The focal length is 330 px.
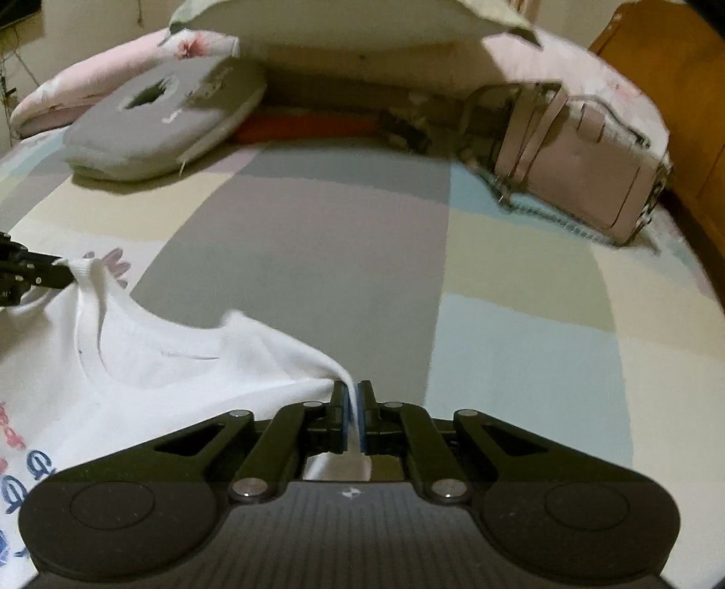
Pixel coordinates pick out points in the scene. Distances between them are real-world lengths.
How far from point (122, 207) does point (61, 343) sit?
21.6 cm

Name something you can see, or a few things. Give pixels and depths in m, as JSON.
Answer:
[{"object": "T-shirt", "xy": [181, 362], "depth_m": 0.190}]

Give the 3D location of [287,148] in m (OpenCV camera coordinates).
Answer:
(-0.081, -0.207, 0.395)

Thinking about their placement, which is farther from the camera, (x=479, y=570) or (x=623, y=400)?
(x=623, y=400)

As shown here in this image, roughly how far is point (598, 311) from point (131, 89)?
0.708 m

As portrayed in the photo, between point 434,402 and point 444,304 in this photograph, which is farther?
point 444,304

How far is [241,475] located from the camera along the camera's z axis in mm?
60

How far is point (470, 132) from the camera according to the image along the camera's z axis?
426 millimetres

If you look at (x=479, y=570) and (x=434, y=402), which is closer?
(x=479, y=570)

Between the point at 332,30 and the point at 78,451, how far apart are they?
0.478 metres

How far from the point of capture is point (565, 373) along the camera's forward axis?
0.683 ft

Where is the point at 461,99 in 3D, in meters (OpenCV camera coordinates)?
(0.164, -0.313, 0.413)

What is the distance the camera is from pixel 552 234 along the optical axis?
1.028 ft

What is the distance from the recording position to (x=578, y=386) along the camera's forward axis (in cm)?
20.1

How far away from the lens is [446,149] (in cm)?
40.9

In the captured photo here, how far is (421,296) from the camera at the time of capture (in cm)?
24.7

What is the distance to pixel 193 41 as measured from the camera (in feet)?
1.366

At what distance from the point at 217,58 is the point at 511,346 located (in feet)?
1.889
